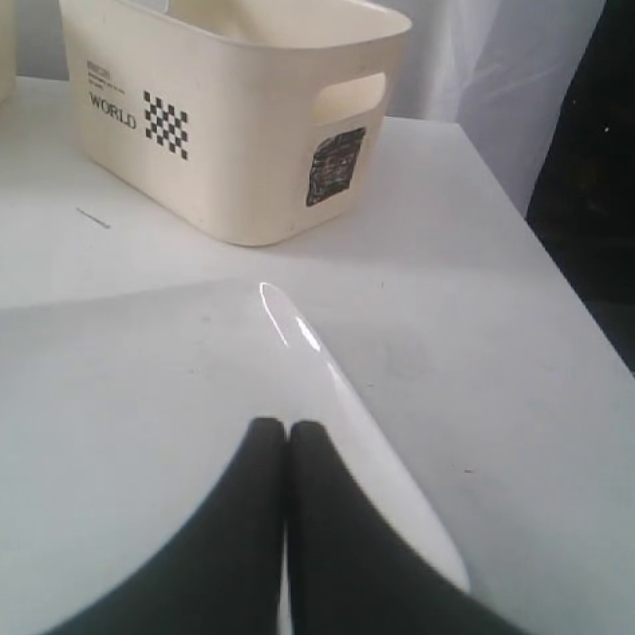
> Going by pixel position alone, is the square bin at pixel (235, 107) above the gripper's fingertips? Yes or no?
Yes.
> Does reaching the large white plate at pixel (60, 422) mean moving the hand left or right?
Left.
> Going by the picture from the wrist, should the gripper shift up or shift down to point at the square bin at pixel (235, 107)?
Up.
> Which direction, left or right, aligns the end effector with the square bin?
Left.
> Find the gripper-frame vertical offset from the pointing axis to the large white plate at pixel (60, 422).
Down: 0.103 m.
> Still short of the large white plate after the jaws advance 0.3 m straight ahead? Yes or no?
No.
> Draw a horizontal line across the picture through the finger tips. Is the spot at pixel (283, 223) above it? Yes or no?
Yes.
